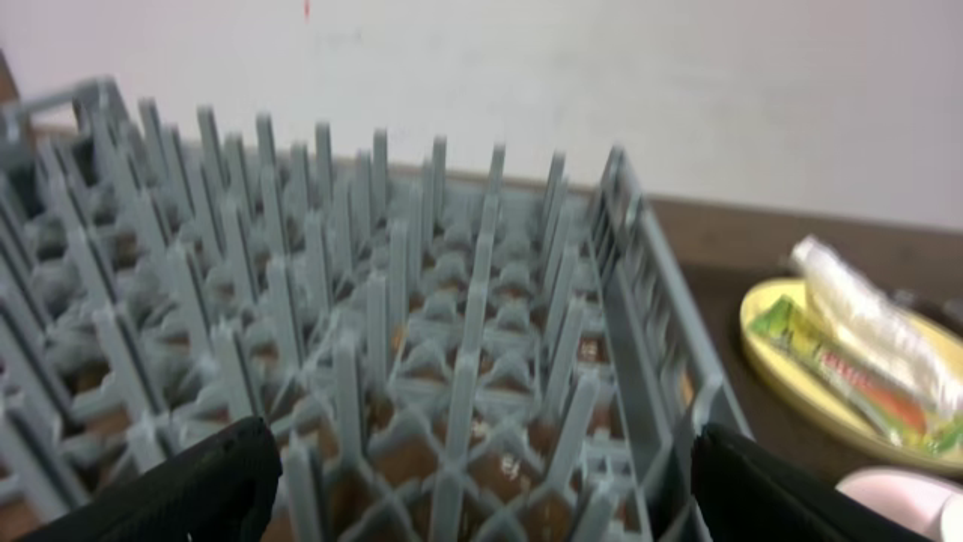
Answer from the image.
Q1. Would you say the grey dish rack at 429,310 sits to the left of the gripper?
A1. Yes.

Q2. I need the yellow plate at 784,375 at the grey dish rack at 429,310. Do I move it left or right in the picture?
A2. left

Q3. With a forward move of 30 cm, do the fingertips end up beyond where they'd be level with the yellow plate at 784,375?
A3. Yes.

